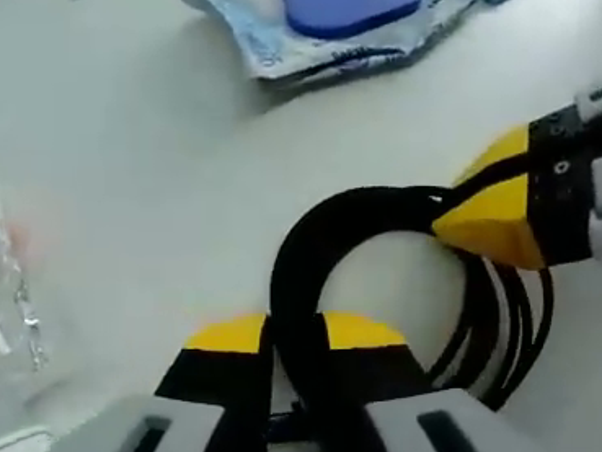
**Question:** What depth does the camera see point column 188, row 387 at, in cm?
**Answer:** 7.1

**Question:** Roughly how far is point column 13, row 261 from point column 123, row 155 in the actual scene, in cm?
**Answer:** 8.7

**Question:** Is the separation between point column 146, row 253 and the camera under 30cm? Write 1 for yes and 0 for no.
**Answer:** 1

